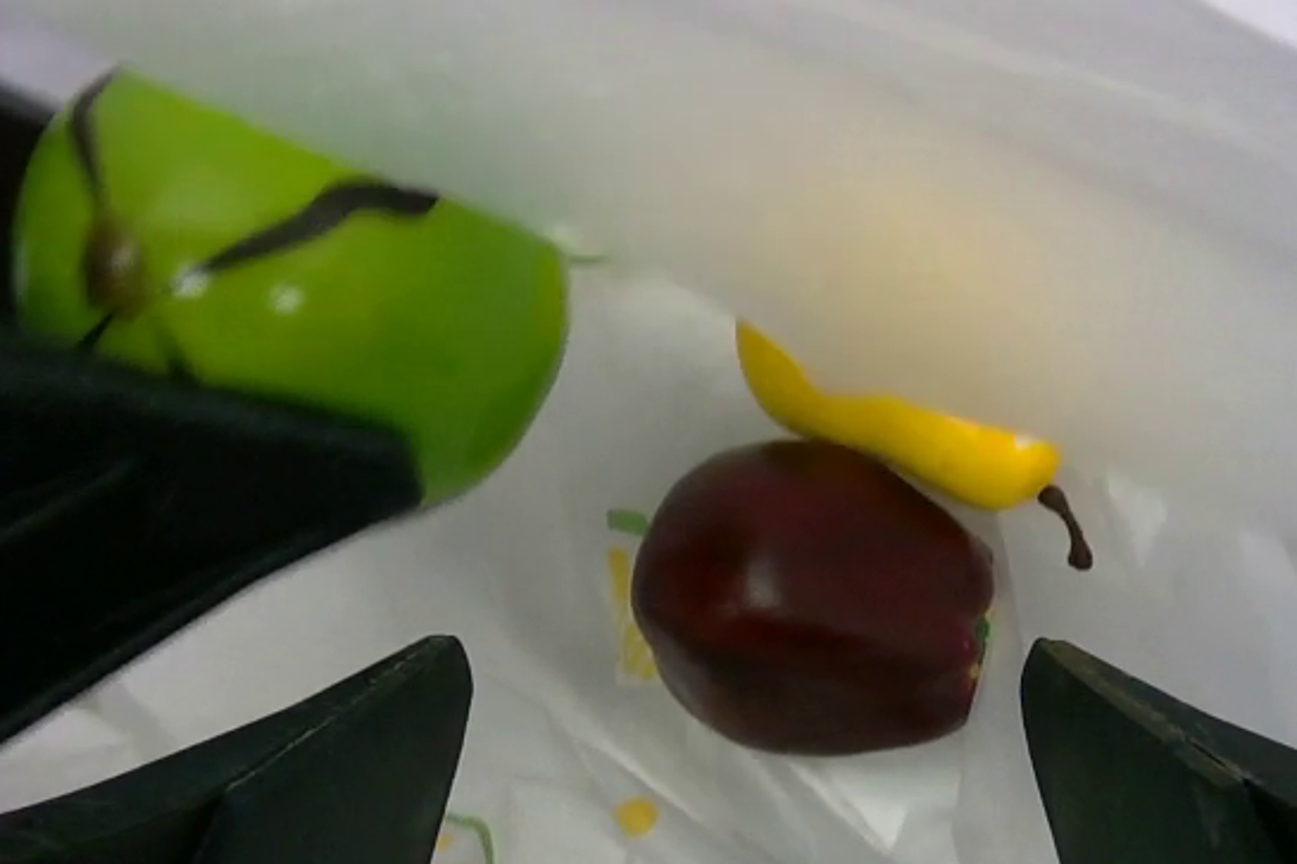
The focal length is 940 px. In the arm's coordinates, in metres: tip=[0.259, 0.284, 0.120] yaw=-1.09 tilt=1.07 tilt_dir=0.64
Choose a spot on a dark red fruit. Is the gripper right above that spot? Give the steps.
Dark red fruit: pixel (810, 589)
Where the gripper would land: (827, 671)
Gap right in the image: about -0.003 m
Gap up in the image: about 0.018 m
Image right, in the arm's axes = (cos(yaw), sin(yaw)) = (cos(-1.09), sin(-1.09)) = (0.462, -0.887)
Image up, in the arm's axes = (-sin(yaw), cos(yaw)) = (0.887, 0.462)
Move = gap right * image right + gap up * image up = -0.003 * (0.462, -0.887) + 0.018 * (0.887, 0.462) = (0.015, 0.011) m
Goal = tip + move = (0.259, 0.284) + (0.015, 0.011) = (0.274, 0.295) m
Distance to move = sqrt(0.015^2 + 0.011^2) = 0.019 m
Lined up (within 0.02 m)? 0.019 < 0.02, so yes
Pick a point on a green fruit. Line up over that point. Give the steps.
Green fruit: pixel (301, 282)
Where the gripper would land: (827, 671)
Gap right in the image: about -0.039 m
Gap up in the image: about 0.044 m
Image right, in the arm's axes = (cos(yaw), sin(yaw)) = (cos(-1.09), sin(-1.09)) = (0.462, -0.887)
Image up, in the arm's axes = (-sin(yaw), cos(yaw)) = (0.887, 0.462)
Move = gap right * image right + gap up * image up = -0.039 * (0.462, -0.887) + 0.044 * (0.887, 0.462) = (0.021, 0.055) m
Goal = tip + move = (0.259, 0.284) + (0.021, 0.055) = (0.280, 0.339) m
Distance to move = sqrt(0.021^2 + 0.055^2) = 0.059 m
Lined up before moving (within 0.02 m)? 0.059 >= 0.02, so no
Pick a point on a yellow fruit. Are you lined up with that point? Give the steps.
Yellow fruit: pixel (905, 436)
Where the gripper would land: (827, 671)
Gap right in the image: about 0.014 m
Gap up in the image: about 0.062 m
Image right, in the arm's axes = (cos(yaw), sin(yaw)) = (cos(-1.09), sin(-1.09)) = (0.462, -0.887)
Image up, in the arm's axes = (-sin(yaw), cos(yaw)) = (0.887, 0.462)
Move = gap right * image right + gap up * image up = 0.014 * (0.462, -0.887) + 0.062 * (0.887, 0.462) = (0.061, 0.016) m
Goal = tip + move = (0.259, 0.284) + (0.061, 0.016) = (0.320, 0.300) m
Distance to move = sqrt(0.061^2 + 0.016^2) = 0.063 m
Lined up (within 0.02 m)? 0.063 >= 0.02, so no
